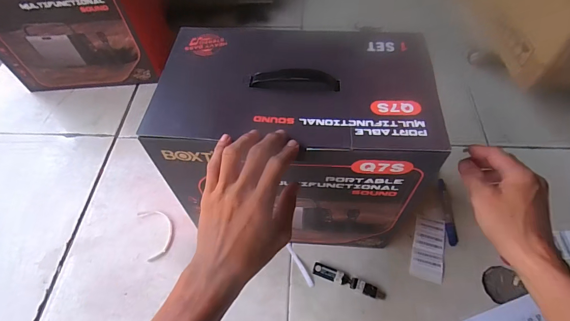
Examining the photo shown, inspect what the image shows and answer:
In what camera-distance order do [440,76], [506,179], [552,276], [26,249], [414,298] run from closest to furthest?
[552,276] < [506,179] < [414,298] < [26,249] < [440,76]

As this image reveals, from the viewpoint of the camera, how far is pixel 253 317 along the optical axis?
530 millimetres

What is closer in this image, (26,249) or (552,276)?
(552,276)

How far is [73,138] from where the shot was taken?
743 mm

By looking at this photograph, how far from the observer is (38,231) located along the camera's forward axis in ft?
2.019

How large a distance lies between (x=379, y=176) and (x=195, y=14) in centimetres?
82.0

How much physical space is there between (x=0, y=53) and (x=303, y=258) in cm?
77.7

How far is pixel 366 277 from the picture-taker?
0.553 meters

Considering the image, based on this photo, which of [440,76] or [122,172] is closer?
[122,172]

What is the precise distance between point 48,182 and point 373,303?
0.668 metres

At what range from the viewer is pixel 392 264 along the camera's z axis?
22.01 inches

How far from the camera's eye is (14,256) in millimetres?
589

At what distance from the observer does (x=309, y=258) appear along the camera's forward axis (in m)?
0.572

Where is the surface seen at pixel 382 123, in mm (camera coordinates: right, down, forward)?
(106, -40, 360)

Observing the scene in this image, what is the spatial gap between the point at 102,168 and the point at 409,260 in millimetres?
625

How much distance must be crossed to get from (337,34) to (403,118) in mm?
156

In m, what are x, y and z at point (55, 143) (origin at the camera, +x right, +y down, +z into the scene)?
(-0.507, -0.036, 0.729)

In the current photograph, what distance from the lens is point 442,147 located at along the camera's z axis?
33.4cm

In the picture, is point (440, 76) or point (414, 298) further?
point (440, 76)

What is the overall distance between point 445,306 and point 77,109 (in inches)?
33.99

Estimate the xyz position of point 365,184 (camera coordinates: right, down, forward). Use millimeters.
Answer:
(96, 28, 394)

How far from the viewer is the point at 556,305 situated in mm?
283

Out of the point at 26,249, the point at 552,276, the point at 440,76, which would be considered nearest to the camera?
the point at 552,276
